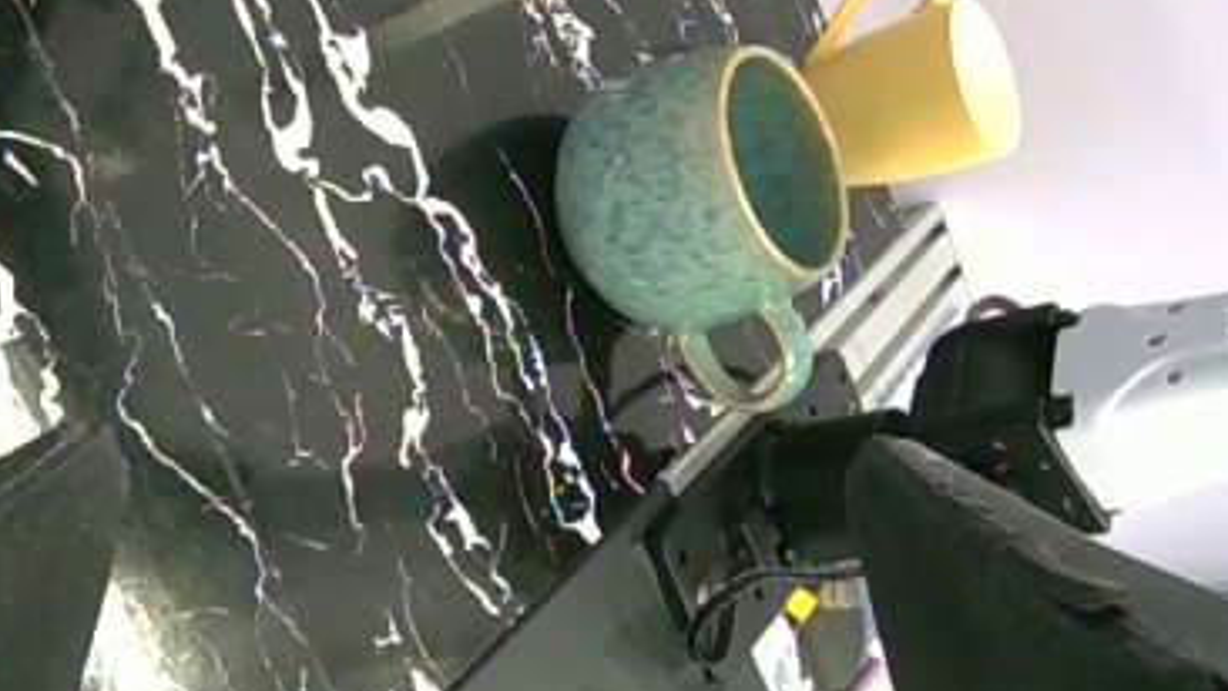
(1) Estimate depth: the yellow mug located at 917,95. Tell me briefly.
Solution: 626 millimetres.
(2) Estimate depth: the teal glazed mug located at 702,199. Tell me briefly.
Solution: 467 millimetres.
(3) open gripper how much for the teal glazed mug located at 702,199? Tell me briefly.
Solution: 116 millimetres or so.
